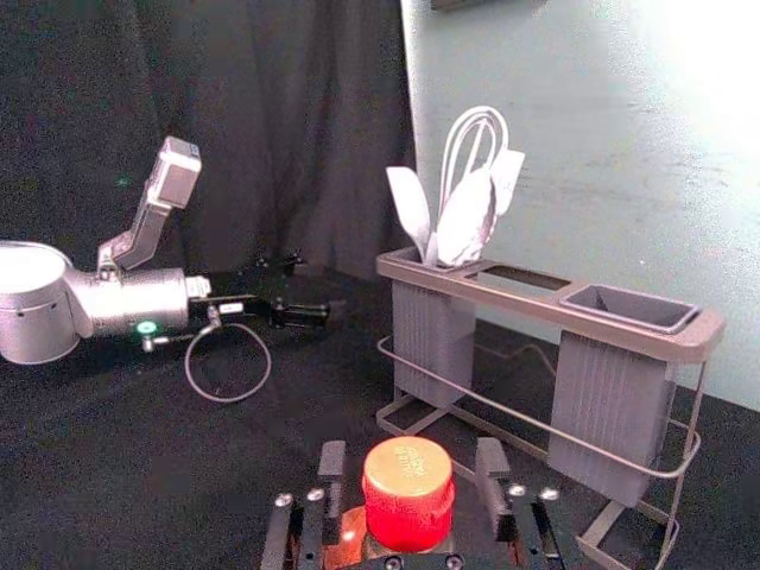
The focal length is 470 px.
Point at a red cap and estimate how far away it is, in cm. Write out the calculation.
Pixel: (407, 481)
Opposite edges: (365, 494), (454, 494)
Apparent size = 454 - 365 = 89 px
Real size ≈ 2.9 cm
Distance from the camera = focal length * real size / apparent size = 470 * 2.9 / 89 = 15.3 cm
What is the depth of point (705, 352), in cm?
23.4
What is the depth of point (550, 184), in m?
0.849
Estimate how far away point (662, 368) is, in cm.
24.9
